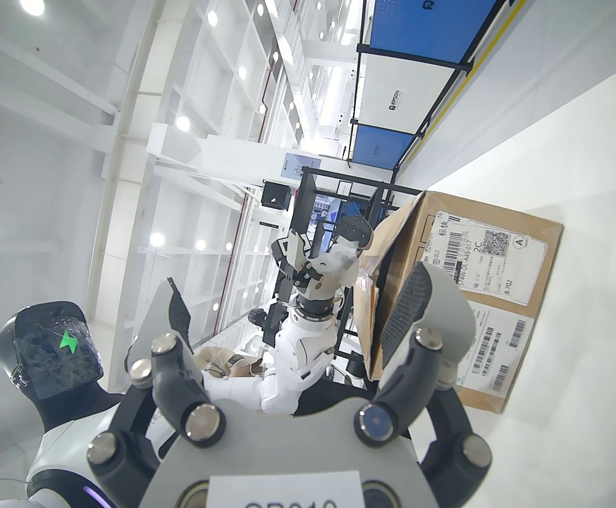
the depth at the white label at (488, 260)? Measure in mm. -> 252 mm
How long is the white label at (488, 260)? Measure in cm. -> 12.7 cm
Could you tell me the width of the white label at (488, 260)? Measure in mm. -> 78 mm
